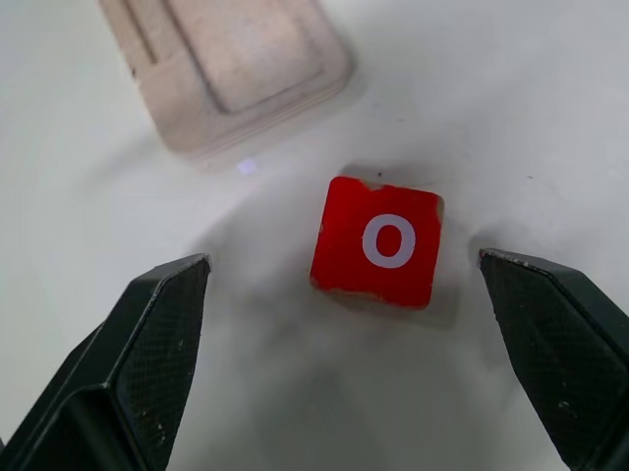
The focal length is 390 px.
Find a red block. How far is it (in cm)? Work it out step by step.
Pixel: (376, 250)
Endpoints: (319, 231), (436, 253)
Size in the image = √((436 − 319)² + (253 − 231)²) = 119 px
Physical size ≈ 3.2 cm
Depth = focal length × physical size ÷ size in the image = 390 × 3.2 ÷ 119 = 10.5 cm
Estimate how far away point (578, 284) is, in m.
0.072
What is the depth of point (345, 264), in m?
0.105
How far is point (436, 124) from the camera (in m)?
0.134
